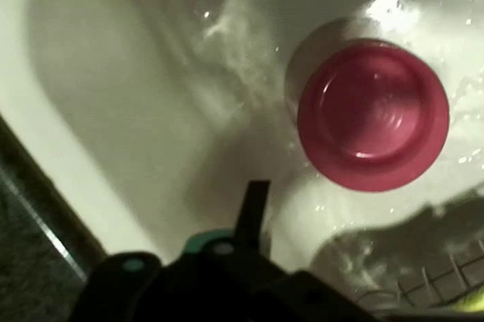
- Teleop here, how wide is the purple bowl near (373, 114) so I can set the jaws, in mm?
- about 123 millimetres
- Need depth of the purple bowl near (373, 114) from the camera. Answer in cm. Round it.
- about 42 centimetres
